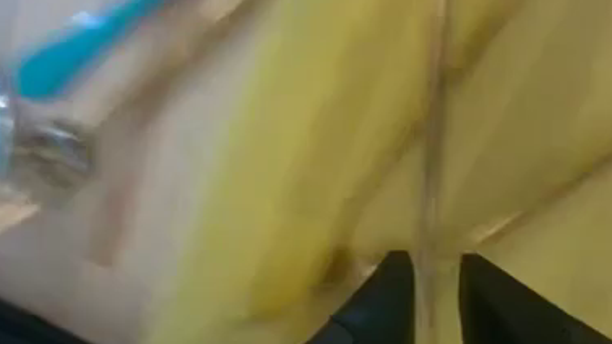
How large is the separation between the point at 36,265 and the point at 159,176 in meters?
0.09

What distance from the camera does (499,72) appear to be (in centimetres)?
17.9

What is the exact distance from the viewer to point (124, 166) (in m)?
0.23

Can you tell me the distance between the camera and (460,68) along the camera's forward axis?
0.18 m

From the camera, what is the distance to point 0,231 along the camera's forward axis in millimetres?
266

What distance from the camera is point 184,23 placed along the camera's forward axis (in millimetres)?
205

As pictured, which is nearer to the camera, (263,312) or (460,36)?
(460,36)

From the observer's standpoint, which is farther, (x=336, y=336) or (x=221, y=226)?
(x=221, y=226)

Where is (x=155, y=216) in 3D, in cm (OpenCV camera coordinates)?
(-6.4, 1.9, 23.9)

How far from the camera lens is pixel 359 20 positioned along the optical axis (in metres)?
0.18

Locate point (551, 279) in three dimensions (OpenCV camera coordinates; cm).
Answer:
(9.6, 4.3, 19.4)

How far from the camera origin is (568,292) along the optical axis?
193mm

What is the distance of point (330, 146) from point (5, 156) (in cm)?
14.7

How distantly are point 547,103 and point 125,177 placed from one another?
17.3cm

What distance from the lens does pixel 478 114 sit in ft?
0.61

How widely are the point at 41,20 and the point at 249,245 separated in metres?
0.12

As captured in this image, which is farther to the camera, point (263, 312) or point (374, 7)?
point (263, 312)

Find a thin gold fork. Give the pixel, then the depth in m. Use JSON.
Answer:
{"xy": [439, 130], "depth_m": 0.192}
